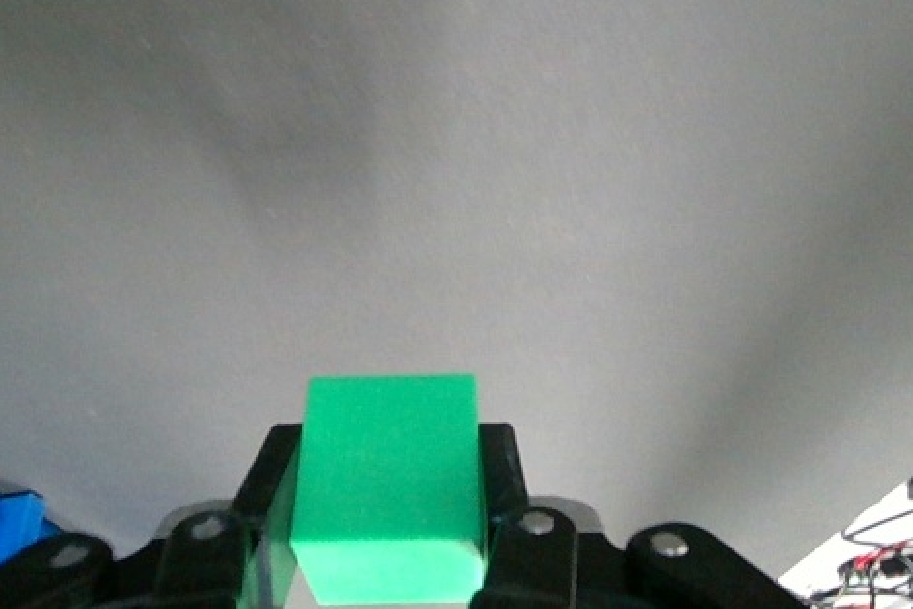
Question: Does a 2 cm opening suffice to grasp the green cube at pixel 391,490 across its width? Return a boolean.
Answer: False

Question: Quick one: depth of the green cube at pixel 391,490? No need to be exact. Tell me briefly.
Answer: Roughly 14 cm from the viewpoint.

